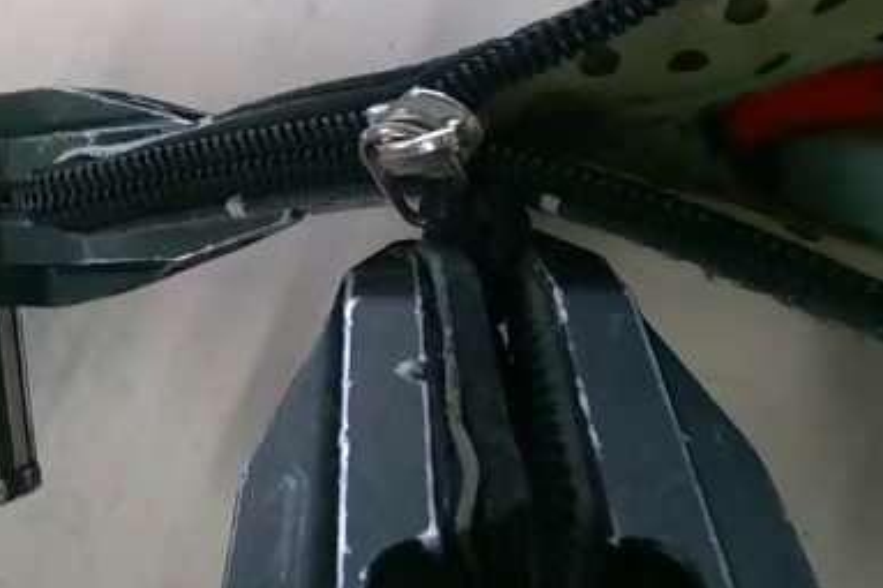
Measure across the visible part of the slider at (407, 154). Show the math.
Physical span ≈ 1.1 cm
Endpoints: (378, 182), (460, 105)
Span in the image = √((460 - 378)² + (182 - 105)²) = 112 px
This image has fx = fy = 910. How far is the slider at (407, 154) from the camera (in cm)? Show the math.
Depth = focal length × physical span / span in the image = 910 × 1.1 / 112 = 8.9 cm
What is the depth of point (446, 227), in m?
0.089
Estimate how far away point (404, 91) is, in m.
0.088
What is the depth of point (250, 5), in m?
0.283
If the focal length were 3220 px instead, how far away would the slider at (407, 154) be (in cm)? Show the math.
Depth = focal length × physical span / span in the image = 3220 × 1.1 / 112 = 31.6 cm
